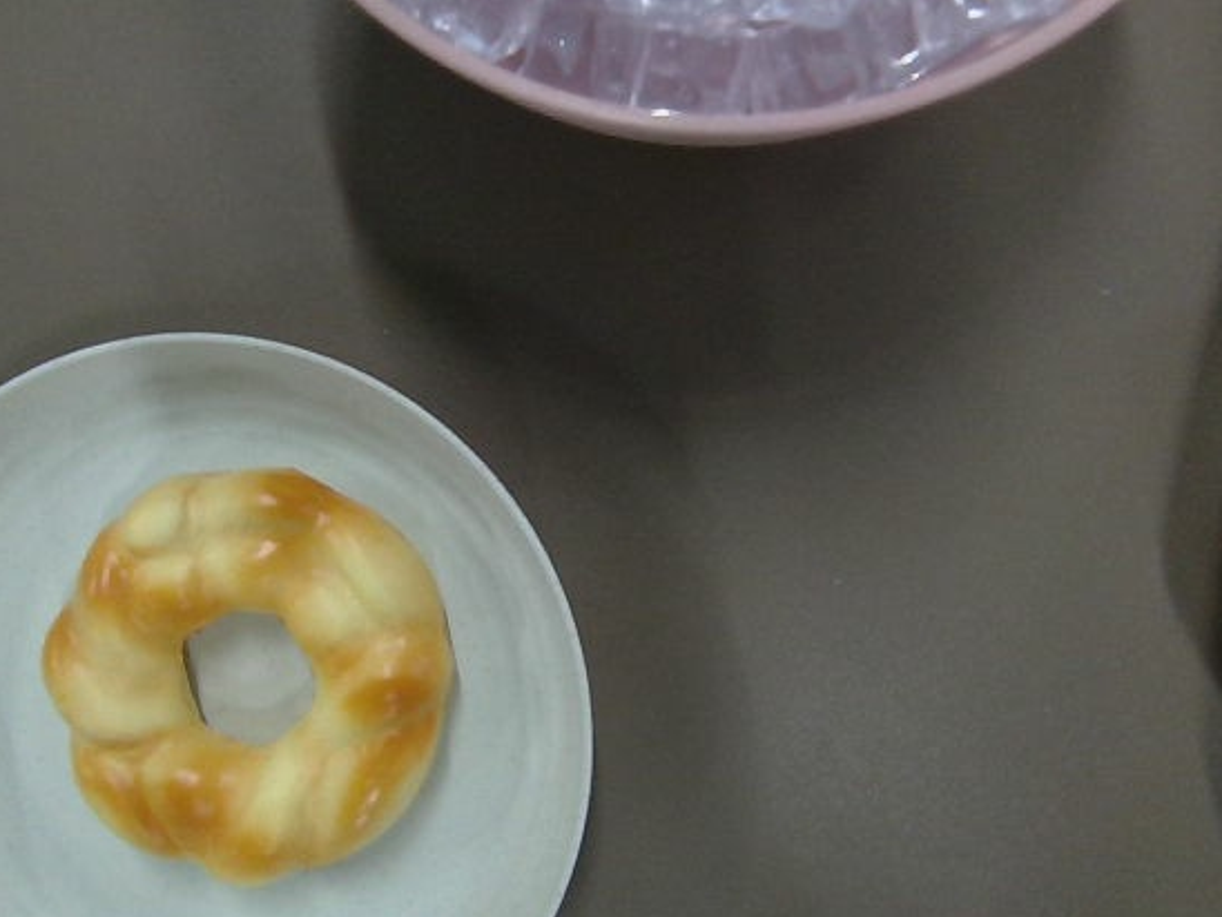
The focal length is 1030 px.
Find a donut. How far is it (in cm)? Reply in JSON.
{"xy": [221, 543], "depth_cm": 26.7}
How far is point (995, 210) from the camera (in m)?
0.265
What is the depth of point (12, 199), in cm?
29.4
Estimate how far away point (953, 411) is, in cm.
26.7
